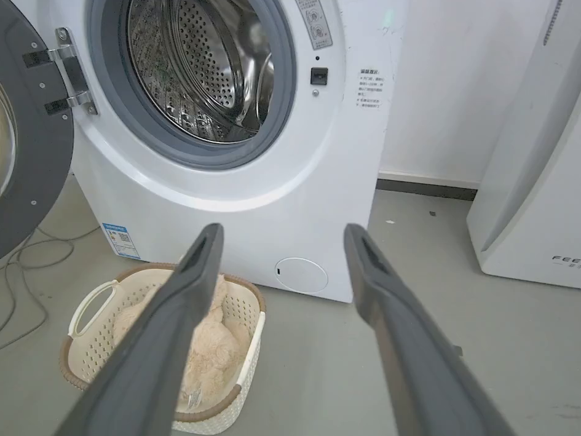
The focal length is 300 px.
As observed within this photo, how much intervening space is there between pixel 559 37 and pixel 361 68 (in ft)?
1.349

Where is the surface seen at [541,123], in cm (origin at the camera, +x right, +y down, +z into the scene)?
(45.2, -17.0, 54.6)

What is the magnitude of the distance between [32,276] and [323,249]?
772 millimetres

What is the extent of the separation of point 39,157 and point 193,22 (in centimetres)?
46.1

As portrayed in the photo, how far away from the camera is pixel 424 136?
35.71 inches

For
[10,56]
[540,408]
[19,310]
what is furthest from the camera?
[19,310]

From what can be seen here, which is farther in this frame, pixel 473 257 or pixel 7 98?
pixel 473 257

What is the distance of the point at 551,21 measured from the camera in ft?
1.720

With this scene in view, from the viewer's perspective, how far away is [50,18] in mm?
436

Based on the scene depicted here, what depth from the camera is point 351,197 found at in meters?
0.485

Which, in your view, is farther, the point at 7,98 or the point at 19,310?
the point at 19,310

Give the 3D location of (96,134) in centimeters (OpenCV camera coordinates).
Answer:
(-36.7, -15.7, 54.7)

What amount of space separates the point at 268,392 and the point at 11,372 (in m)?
0.515

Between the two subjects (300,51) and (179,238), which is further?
(179,238)

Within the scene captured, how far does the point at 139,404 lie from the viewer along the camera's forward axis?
0.176 feet

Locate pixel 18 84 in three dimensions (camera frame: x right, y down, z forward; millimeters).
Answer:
(-392, -193, 401)

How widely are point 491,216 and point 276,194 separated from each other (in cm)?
52.9

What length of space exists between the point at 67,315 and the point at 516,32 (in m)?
1.239

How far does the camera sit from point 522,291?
712 mm

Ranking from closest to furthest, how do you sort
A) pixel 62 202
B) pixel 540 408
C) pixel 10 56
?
pixel 10 56 → pixel 540 408 → pixel 62 202

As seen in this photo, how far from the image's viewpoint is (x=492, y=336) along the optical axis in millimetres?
627

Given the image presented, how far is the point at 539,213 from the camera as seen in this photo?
59.8cm

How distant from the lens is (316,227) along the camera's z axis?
0.541 m
